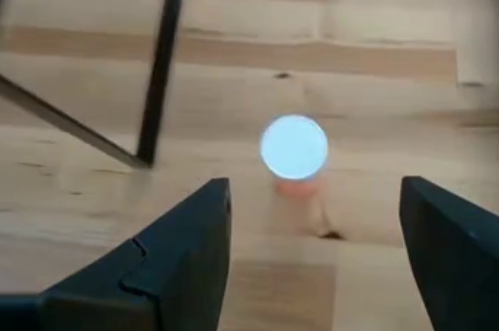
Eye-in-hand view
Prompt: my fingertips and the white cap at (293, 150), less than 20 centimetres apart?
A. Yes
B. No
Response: A

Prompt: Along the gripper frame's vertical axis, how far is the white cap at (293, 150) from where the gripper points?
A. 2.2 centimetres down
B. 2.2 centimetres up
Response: A

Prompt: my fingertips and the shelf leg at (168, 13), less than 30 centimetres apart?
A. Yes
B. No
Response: A

